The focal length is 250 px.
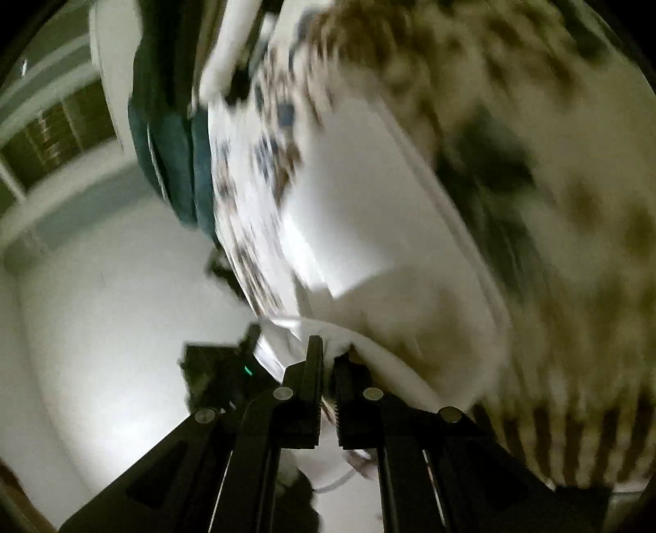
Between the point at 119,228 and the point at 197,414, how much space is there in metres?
2.46

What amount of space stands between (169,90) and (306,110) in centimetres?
54.4

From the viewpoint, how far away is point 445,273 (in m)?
0.14

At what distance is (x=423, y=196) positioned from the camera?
14.1 centimetres

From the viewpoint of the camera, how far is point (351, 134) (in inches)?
6.70

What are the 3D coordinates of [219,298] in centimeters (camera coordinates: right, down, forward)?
(-88.1, 16.2, 192.1)

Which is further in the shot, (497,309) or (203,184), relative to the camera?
(203,184)

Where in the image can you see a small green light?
(247, 371)

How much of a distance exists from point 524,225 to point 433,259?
0.210 ft

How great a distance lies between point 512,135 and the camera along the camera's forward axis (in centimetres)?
8.0

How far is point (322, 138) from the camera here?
19.8cm

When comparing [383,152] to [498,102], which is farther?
[383,152]

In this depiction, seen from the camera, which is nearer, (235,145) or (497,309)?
(497,309)

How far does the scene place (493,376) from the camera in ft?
0.44

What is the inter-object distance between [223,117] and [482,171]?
1.727 ft

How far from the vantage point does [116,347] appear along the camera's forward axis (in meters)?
1.41

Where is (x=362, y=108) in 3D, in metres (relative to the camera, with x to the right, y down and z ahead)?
(0.025, -0.122, 0.149)

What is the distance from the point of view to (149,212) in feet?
5.93
